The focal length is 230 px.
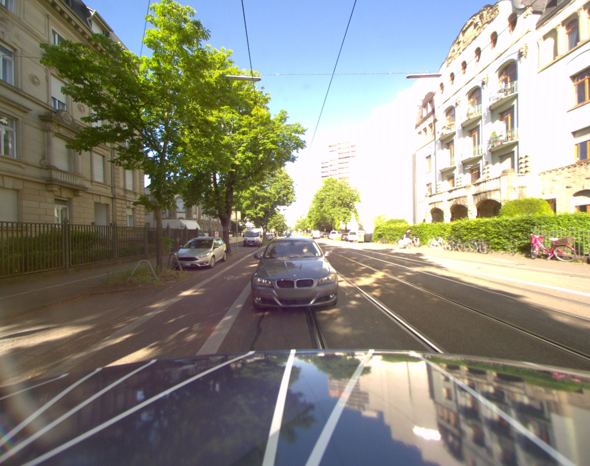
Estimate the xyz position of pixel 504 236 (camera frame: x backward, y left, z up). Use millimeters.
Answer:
(-12270, -11050, -162)

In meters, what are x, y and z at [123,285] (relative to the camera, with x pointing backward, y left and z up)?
(-6.87, 5.11, -1.57)

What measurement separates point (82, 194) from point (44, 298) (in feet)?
43.9

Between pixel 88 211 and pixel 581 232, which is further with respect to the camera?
pixel 88 211

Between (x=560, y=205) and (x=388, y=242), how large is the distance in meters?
13.3

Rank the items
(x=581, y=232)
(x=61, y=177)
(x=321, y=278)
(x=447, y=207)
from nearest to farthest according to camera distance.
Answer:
(x=321, y=278), (x=581, y=232), (x=61, y=177), (x=447, y=207)

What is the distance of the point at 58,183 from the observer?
46.4 ft

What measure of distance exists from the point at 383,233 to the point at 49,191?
1140 inches

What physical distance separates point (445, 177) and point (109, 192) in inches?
1264

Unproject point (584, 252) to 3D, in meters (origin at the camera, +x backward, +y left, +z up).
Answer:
(-10.97, -13.65, -0.91)

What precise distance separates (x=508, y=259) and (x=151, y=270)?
16.3m

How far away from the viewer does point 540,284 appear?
6.89m

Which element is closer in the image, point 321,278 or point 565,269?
point 321,278

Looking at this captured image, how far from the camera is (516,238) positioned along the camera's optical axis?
11758mm

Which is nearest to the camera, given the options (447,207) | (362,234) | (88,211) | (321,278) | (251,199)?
(321,278)

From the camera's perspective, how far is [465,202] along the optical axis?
20144 millimetres

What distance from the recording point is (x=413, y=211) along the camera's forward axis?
120 ft

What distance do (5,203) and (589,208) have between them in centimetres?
3240

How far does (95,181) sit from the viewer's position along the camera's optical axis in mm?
17681

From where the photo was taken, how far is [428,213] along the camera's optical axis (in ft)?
83.5

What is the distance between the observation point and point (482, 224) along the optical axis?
13.7 metres

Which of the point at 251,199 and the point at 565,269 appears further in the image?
the point at 251,199

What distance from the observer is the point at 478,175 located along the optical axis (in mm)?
21051
